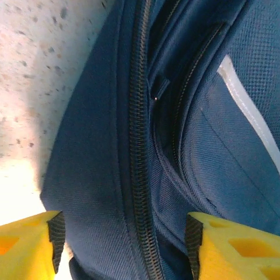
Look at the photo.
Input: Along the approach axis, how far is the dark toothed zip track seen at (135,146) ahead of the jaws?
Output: 0.011 metres
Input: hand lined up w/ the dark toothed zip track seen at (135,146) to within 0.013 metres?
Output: no
